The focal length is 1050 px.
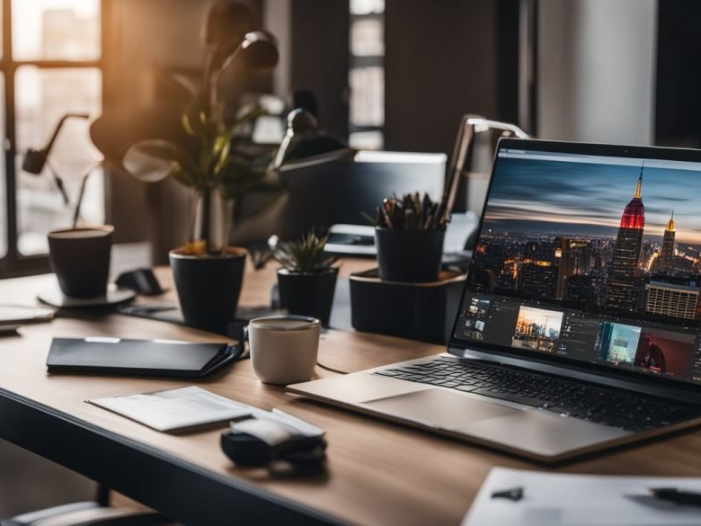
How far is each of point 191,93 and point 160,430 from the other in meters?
1.46

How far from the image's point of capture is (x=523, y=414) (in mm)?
1141

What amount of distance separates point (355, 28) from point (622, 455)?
4495 mm

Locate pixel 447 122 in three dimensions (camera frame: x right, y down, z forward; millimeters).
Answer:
(401, -582, 4330)

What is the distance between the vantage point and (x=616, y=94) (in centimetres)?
419

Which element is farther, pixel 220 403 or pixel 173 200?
pixel 173 200

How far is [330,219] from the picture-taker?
2.54 metres

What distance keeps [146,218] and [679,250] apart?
309 centimetres

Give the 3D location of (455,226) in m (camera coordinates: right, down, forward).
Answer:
(0.24, -0.08, 2.37)

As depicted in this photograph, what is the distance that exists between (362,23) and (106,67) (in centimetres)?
174

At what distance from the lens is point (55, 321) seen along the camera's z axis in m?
1.74

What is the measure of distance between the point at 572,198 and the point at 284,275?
532 millimetres

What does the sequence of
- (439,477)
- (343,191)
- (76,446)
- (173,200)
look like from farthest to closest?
(173,200), (343,191), (76,446), (439,477)

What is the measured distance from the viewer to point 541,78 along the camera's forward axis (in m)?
4.42

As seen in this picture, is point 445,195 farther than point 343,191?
No

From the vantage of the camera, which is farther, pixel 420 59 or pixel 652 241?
pixel 420 59

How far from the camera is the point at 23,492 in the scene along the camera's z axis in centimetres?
282

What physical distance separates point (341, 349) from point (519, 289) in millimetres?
290

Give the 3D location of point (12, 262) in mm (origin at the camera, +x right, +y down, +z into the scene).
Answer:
(-1188, -3, 3706)

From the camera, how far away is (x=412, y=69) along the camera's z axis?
4366 mm

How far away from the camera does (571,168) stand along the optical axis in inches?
53.3

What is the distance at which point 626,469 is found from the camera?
39.0 inches

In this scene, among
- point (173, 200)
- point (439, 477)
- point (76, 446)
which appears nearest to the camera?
point (439, 477)
